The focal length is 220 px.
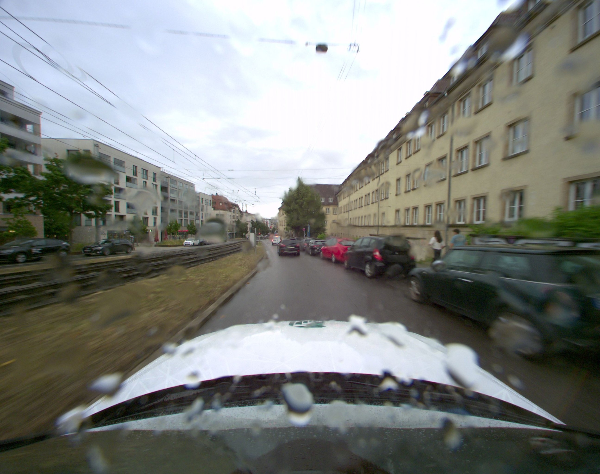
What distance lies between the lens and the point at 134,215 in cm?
5162

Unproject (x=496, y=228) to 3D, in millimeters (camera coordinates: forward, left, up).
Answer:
(11608, -9920, 388)

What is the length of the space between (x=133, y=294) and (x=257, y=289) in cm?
305

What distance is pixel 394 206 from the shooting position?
29.0m

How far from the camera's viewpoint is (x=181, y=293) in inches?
211

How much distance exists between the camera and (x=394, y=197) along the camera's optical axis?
2907 cm

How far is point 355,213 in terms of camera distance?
1943 inches

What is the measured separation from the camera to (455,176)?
17.6 meters

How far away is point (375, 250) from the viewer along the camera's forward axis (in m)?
8.07

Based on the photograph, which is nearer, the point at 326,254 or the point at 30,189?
the point at 326,254

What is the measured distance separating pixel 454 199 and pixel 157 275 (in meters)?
20.0

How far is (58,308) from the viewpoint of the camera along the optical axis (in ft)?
13.3

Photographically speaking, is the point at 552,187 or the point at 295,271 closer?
the point at 295,271

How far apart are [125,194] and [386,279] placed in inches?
2343

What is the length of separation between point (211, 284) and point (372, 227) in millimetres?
33962

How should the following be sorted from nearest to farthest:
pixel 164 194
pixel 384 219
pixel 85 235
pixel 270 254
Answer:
pixel 270 254 < pixel 384 219 < pixel 85 235 < pixel 164 194

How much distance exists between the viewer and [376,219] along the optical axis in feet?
121

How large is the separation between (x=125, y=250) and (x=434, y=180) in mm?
30042

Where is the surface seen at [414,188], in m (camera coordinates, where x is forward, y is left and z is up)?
(23.74, -11.64, 4.93)

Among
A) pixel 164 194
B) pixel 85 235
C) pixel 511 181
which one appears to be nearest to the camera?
pixel 511 181

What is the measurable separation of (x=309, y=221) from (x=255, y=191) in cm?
2218

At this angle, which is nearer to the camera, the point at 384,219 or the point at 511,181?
the point at 511,181

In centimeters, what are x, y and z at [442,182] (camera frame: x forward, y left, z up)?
(1918, -1182, 449)
